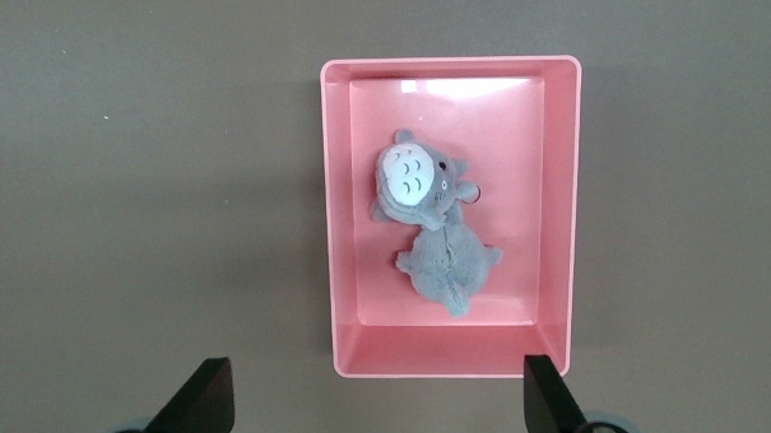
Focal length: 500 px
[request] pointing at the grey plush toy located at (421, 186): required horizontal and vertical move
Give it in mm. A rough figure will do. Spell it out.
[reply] Right: twenty-four millimetres / up: twenty millimetres
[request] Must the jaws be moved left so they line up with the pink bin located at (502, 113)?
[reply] Nope
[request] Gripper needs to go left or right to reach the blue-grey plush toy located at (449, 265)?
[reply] Right
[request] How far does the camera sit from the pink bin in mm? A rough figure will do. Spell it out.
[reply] Five hundred fifty-two millimetres
